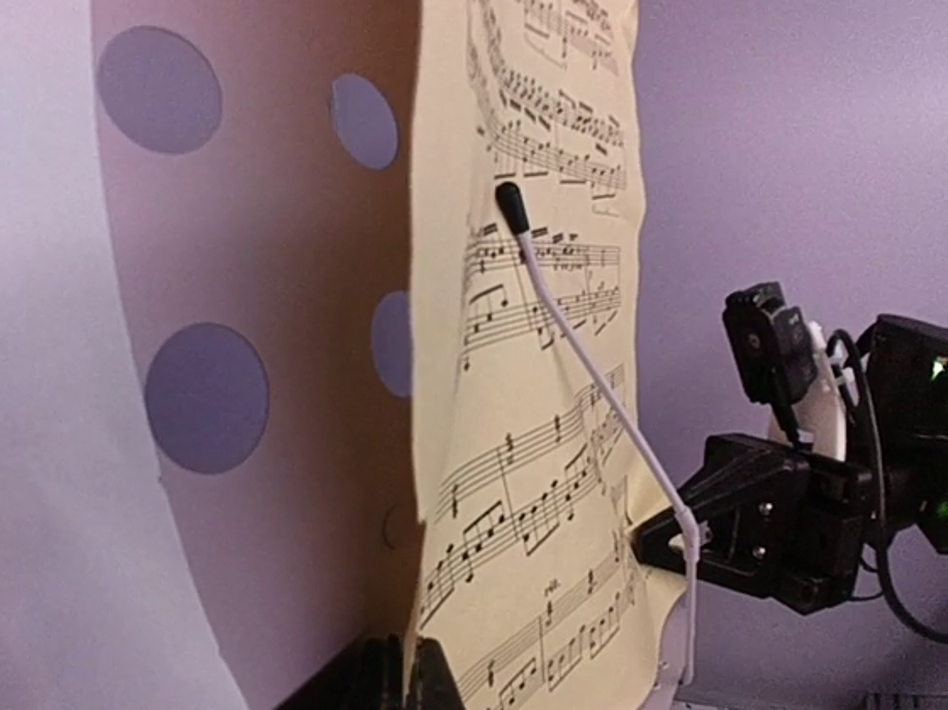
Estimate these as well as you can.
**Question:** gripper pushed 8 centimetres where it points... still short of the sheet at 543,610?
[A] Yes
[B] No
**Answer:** [B] No

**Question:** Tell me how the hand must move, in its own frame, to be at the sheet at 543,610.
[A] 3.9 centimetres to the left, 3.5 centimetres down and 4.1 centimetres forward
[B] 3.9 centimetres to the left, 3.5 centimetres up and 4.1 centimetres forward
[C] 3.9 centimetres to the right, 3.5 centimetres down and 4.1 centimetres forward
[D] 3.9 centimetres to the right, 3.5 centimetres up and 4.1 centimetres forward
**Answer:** [C] 3.9 centimetres to the right, 3.5 centimetres down and 4.1 centimetres forward

